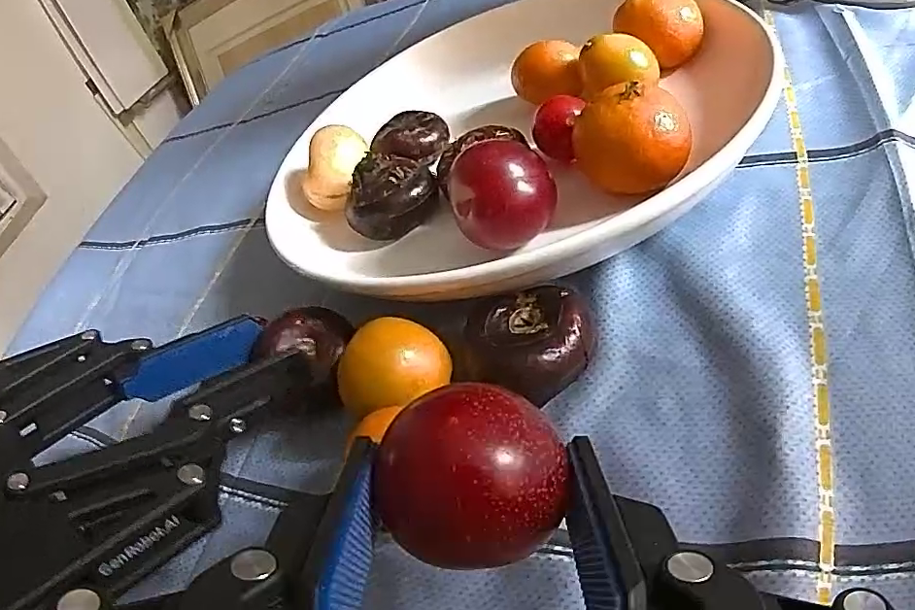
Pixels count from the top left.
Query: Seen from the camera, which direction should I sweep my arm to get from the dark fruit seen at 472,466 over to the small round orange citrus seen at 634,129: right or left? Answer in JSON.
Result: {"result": "right"}
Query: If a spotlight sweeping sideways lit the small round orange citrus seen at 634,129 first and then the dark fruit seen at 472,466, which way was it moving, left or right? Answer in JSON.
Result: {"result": "left"}
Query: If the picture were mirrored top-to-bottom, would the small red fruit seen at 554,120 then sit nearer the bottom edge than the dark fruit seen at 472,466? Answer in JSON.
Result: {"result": "yes"}
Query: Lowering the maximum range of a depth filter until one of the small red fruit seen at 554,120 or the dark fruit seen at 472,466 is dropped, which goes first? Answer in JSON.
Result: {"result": "the small red fruit"}
